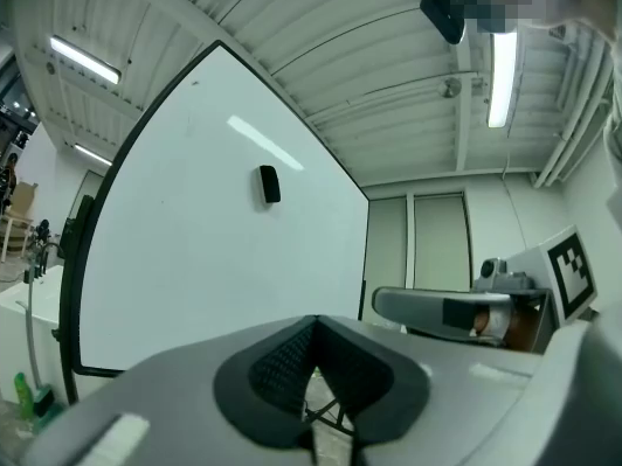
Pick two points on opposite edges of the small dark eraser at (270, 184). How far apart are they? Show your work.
Physical size ≈ 10.0 cm
Edges: (267, 165), (273, 202)
Apparent size = √((273 - 267)² + (202 - 165)²) = 37 px
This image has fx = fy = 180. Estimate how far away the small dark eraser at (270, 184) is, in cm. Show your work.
Depth = focal length · physical size / apparent size = 180 · 10.0 / 37 = 48.6 cm
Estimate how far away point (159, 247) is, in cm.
26.2
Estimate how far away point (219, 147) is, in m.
0.364
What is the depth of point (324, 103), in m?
1.527
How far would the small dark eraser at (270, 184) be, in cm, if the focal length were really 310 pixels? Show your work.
Depth = focal length · physical size / apparent size = 310 · 10.0 / 37 = 83.8 cm
